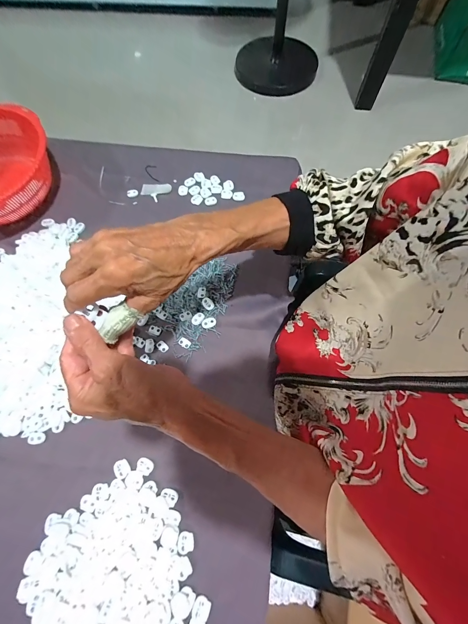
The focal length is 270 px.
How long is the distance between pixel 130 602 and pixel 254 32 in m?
2.163

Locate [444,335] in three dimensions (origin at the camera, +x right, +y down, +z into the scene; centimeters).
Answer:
(16.6, 1.9, 21.5)

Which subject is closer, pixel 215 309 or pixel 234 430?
pixel 234 430

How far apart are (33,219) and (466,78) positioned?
73.74 inches

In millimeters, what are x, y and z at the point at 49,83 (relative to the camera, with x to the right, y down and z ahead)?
(-1070, -1325, 1591)

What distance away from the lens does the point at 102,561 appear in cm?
31.1

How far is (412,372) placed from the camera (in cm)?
23.5

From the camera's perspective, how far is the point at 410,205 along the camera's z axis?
246 mm

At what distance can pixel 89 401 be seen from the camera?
20.7 centimetres

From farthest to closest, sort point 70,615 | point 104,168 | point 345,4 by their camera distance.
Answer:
1. point 345,4
2. point 104,168
3. point 70,615

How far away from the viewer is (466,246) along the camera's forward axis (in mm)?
214

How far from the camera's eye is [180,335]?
423mm

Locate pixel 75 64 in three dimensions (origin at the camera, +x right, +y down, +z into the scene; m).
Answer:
(-0.899, -1.403, 1.554)

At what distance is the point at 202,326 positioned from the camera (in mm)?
424

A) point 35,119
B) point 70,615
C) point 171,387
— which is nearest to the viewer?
point 171,387

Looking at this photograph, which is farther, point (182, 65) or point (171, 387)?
point (182, 65)

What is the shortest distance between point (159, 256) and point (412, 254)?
0.219 meters

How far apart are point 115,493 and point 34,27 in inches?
84.33

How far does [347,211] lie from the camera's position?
0.949ft

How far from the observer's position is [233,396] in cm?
40.2

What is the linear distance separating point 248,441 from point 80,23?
7.007ft

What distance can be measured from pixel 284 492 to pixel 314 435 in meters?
0.075

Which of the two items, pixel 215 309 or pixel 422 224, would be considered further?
pixel 215 309
